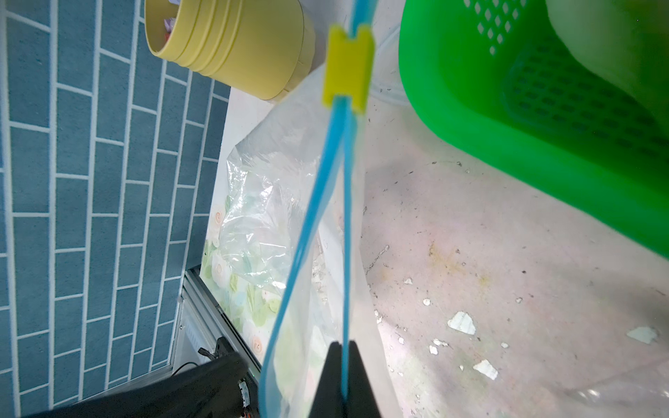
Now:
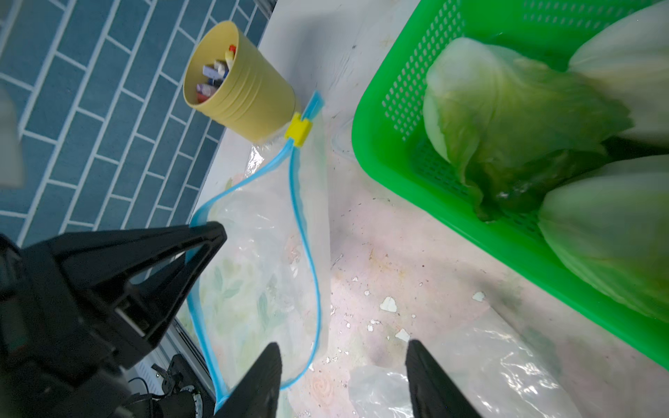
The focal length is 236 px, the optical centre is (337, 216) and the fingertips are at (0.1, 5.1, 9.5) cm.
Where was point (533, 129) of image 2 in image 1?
out of view
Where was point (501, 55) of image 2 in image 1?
out of view
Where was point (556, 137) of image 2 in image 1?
out of view
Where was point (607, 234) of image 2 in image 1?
out of view
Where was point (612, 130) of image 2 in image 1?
out of view
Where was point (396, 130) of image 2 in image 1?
[481, 33]
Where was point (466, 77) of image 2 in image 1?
out of view
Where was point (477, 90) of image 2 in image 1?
out of view
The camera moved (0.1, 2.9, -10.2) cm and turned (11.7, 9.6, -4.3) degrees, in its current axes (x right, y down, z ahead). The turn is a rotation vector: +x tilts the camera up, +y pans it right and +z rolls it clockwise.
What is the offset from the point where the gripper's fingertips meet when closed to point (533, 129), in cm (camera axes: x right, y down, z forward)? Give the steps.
Match in image 1: out of view, so can't triangulate
Depth by eye ~ 17.1 cm
Right of the camera ~ 14.2 cm
Down from the camera ~ -6.0 cm
Offset = (right, down, depth) - fingertips = (14.2, -6.0, 17.1) - (0.1, 5.1, 9.5) = (14.1, -11.1, 7.6) cm
Is that point where the fingertips would close? no
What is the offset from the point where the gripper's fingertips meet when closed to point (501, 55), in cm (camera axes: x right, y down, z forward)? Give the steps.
Match in image 1: out of view, so can't triangulate
Depth by eye ~ 20.1 cm
Right of the camera ~ 14.0 cm
Down from the camera ~ -12.9 cm
Offset = (right, down, depth) - fingertips = (14.0, -12.9, 20.1) - (0.1, 5.1, 9.5) = (13.9, -18.0, 10.6) cm
Is that point where the fingertips would close? no
